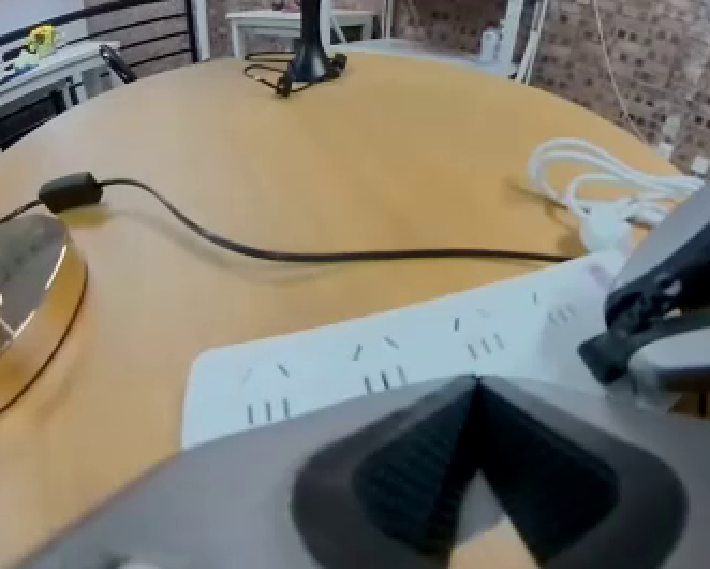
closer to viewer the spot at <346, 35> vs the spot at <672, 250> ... the spot at <672, 250>
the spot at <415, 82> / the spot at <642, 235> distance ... 44 cm
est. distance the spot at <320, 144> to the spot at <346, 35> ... 173 cm
